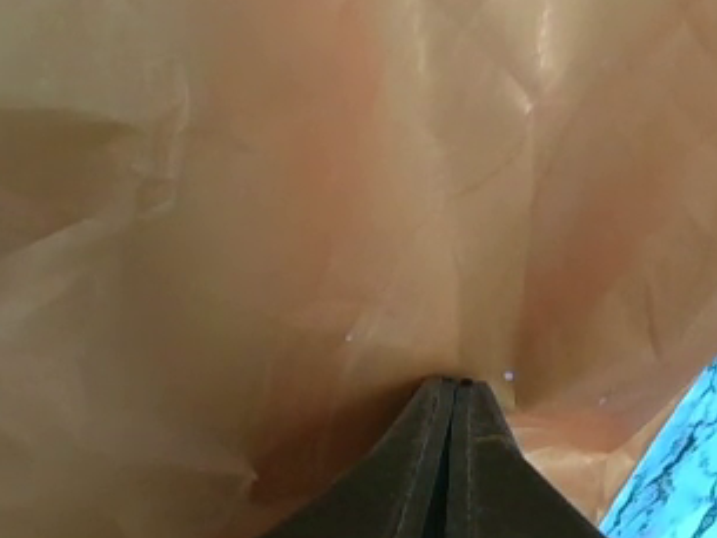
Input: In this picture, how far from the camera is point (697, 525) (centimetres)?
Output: 18.6 centimetres.
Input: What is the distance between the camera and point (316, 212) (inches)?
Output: 5.5 inches.
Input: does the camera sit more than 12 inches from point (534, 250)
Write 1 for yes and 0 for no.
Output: 0
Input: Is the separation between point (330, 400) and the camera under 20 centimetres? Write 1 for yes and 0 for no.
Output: 1
